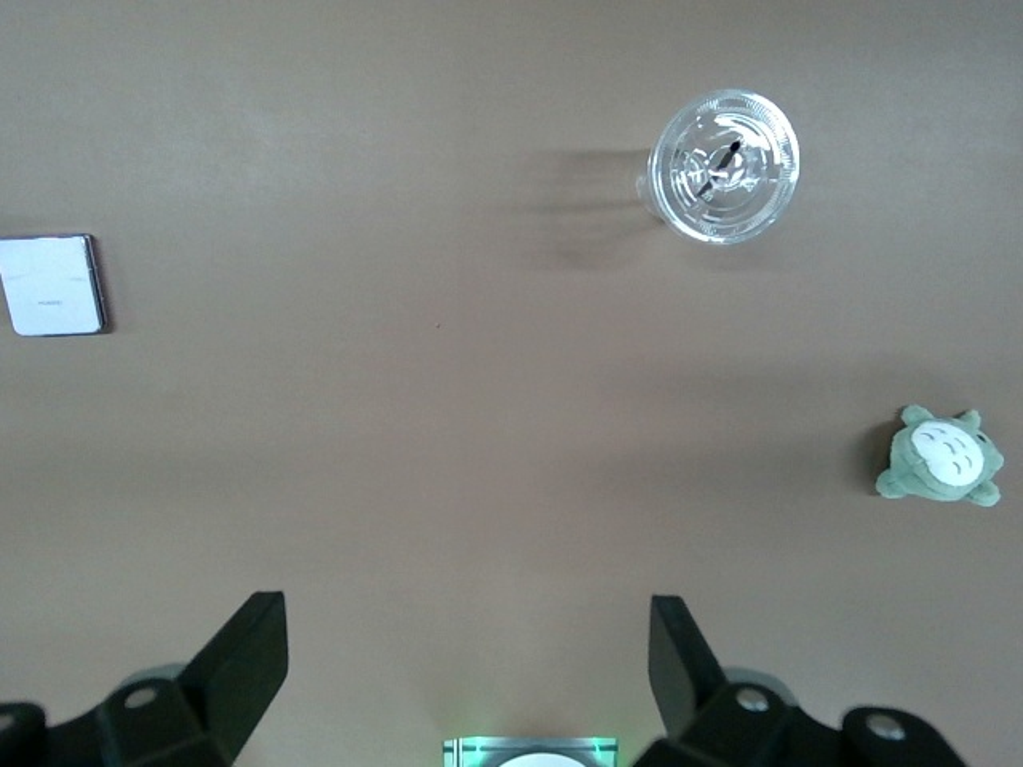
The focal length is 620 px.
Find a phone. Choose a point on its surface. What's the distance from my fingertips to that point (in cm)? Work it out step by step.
Where the fingertips would meet: pixel (474, 611), depth ≈ 16.4 cm
Phone: pixel (51, 285), depth ≈ 53.7 cm
Forward = object depth - fingertip depth = 53.7 - 16.4 = 37.3 cm
Right of the fingertips ≈ -39.5 cm
Down from the fingertips ≈ -14.8 cm
Straight-line distance = √(forward² + right² + down²) = √(37.3² + (-39.5)² + (-14.8)²) = 56.3 cm
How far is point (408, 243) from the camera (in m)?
0.55
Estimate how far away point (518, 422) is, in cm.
59.9
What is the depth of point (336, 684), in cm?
67.1
